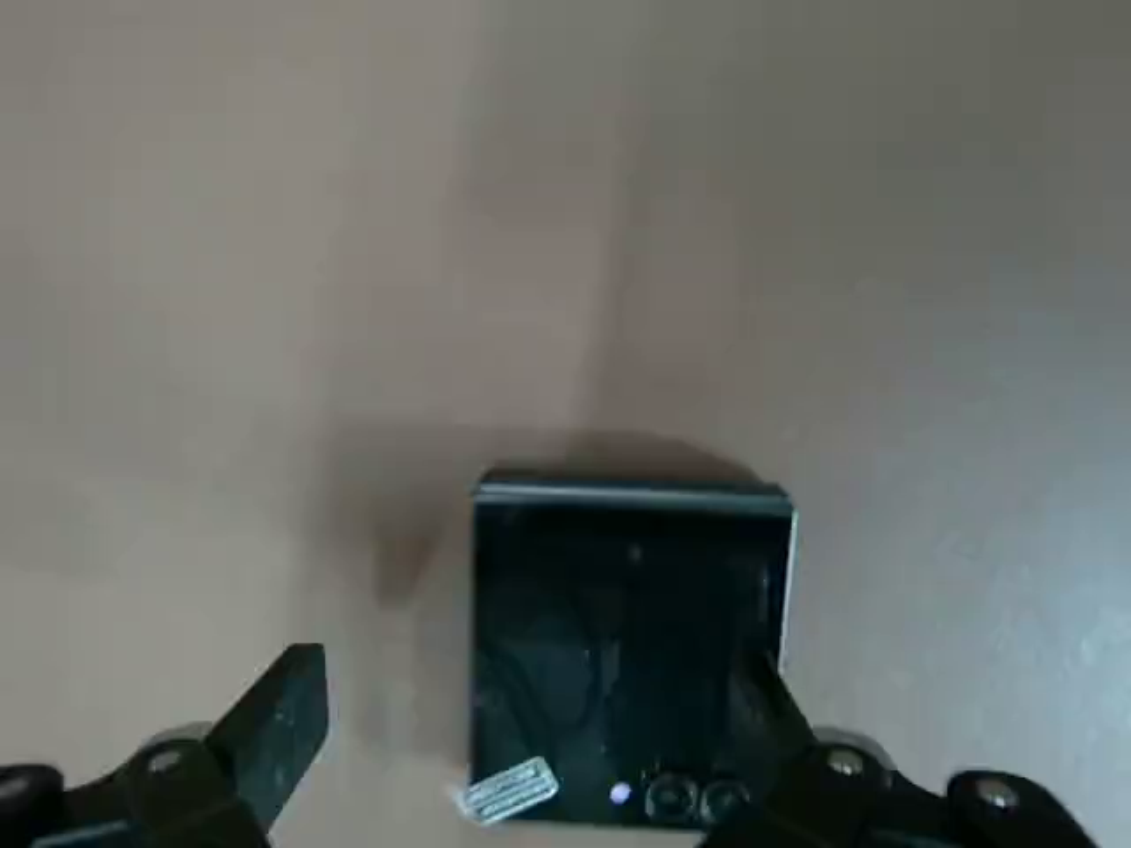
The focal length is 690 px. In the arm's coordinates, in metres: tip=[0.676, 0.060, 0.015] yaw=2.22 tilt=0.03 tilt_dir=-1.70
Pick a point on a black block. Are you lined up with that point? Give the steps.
Black block: at (608, 617)
Going straight down, the gripper lands at: (532, 656)
Error right in the image: about 0.017 m
Error up in the image: about 0.011 m
Image right, in the arm's axes = (cos(yaw), sin(yaw)) = (cos(2.22), sin(2.22)) = (-0.605, 0.797)
Image up, in the arm's axes = (-sin(yaw), cos(yaw)) = (-0.797, -0.605)
Move = error right * image right + error up * image up = 0.017 * (-0.605, 0.797) + 0.011 * (-0.797, -0.605) = (-0.019, 0.007) m
Target = tip + move = (0.676, 0.060) + (-0.019, 0.007) = (0.657, 0.067) m
Distance to move = sqrt((-0.019)^2 + 0.007^2) = 0.02025 m
Lined up (within 0.02 m)? 0.02025 >= 0.02, so no
